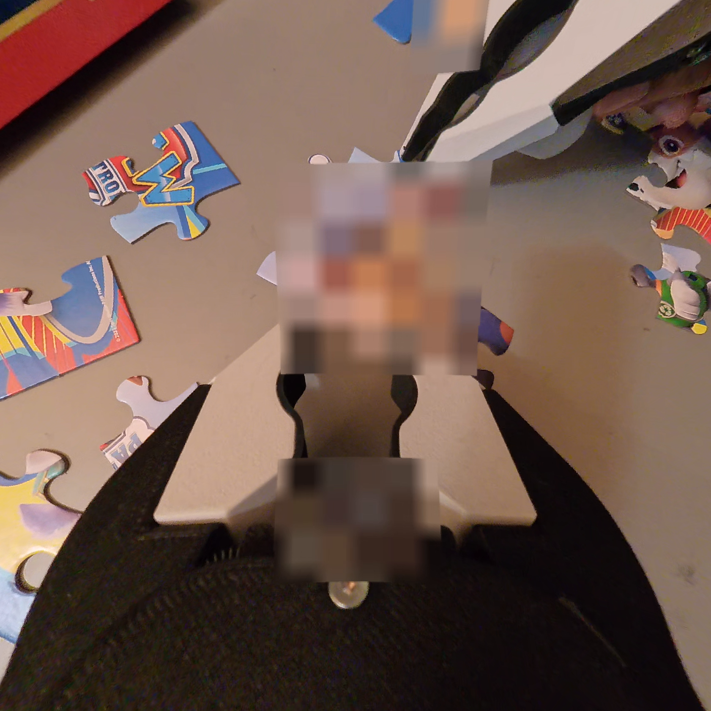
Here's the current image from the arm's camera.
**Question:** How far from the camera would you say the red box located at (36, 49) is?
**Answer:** 14.4 centimeters.

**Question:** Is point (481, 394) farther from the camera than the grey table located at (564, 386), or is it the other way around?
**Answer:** The grey table located at (564, 386).

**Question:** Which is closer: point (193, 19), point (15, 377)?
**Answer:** Point (15, 377).

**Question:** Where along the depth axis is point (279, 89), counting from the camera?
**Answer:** 18.1 centimeters.

